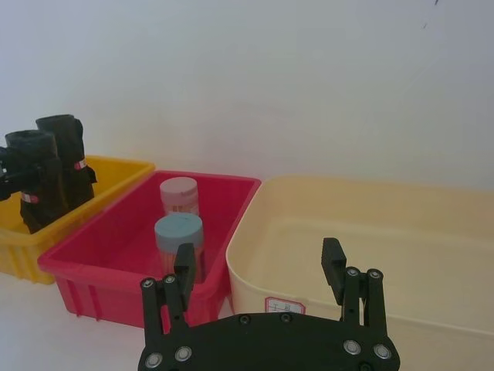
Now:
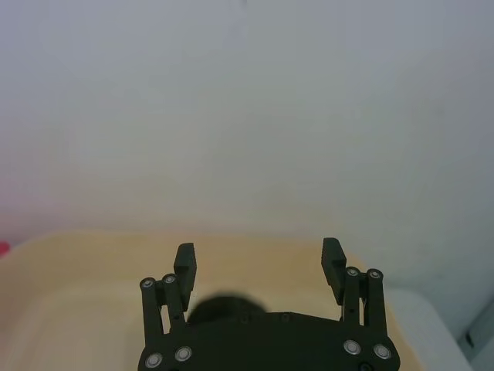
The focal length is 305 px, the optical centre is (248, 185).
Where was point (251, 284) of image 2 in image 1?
[432, 230]
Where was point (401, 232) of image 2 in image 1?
out of view
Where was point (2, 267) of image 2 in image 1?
[264, 192]
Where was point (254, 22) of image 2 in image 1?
[444, 19]
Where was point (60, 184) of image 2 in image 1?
[281, 153]
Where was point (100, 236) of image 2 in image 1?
[318, 181]
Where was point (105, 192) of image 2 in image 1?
[311, 158]
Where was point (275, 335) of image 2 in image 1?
on the gripper
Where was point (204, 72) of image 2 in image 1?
[401, 60]
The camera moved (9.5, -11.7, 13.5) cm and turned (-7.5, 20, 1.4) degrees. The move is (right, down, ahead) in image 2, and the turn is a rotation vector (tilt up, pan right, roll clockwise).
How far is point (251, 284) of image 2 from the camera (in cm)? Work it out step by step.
In image 1: (432, 230)
Lens distortion: small
With the camera's turn undone = (432, 230) rotated by (7.5, -20, -1.4) degrees = (307, 184)
Shift in y = 184 - 284 = -100 px
Pixels from centre = 184 - 185 = -1 px
Depth = (focal length * move down - pixels from centre * move ahead) / shift = (305 * (-11.7) - (-1) * 13.5) / (-100) = (-3568.5 - (-13.5)) / (-100) = -3555 / (-100) = 35.5 cm
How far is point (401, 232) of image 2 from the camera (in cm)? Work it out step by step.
In image 1: out of view, so can't triangulate
Depth: about 38.2 cm
